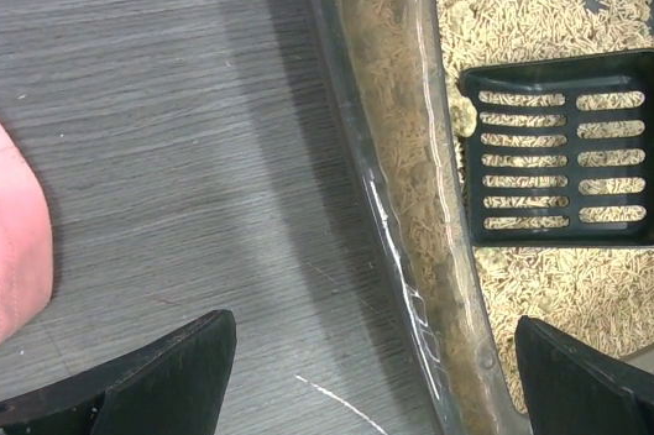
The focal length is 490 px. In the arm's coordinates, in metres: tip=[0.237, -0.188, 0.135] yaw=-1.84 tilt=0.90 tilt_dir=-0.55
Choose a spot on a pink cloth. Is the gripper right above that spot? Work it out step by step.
Pink cloth: pixel (19, 262)
Where the gripper would land: (304, 291)
Error right in the picture: about -0.127 m
Error up in the picture: about 0.016 m
Picture right, in the arm's axes = (cos(yaw), sin(yaw)) = (cos(-1.84), sin(-1.84)) = (-0.266, -0.964)
Picture up, in the arm's axes = (-sin(yaw), cos(yaw)) = (0.964, -0.266)
Move = error right * picture right + error up * picture up = -0.127 * (-0.266, -0.964) + 0.016 * (0.964, -0.266) = (0.049, 0.118) m
Target = tip + move = (0.237, -0.188) + (0.049, 0.118) = (0.286, -0.070) m
Distance to move = sqrt(0.049^2 + 0.118^2) = 0.128 m
Lined up (within 0.02 m)? 0.128 >= 0.02, so no
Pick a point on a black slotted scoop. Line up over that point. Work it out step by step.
Black slotted scoop: pixel (585, 148)
Where the gripper would land: (304, 291)
Error right in the picture: about 0.151 m
Error up in the picture: about 0.081 m
Picture right, in the arm's axes = (cos(yaw), sin(yaw)) = (cos(-1.84), sin(-1.84)) = (-0.266, -0.964)
Picture up, in the arm's axes = (-sin(yaw), cos(yaw)) = (0.964, -0.266)
Move = error right * picture right + error up * picture up = 0.151 * (-0.266, -0.964) + 0.081 * (0.964, -0.266) = (0.038, -0.167) m
Target = tip + move = (0.237, -0.188) + (0.038, -0.167) = (0.275, -0.355) m
Distance to move = sqrt(0.038^2 + (-0.167)^2) = 0.171 m
Lined up already (within 0.02 m)? 0.171 >= 0.02, so no
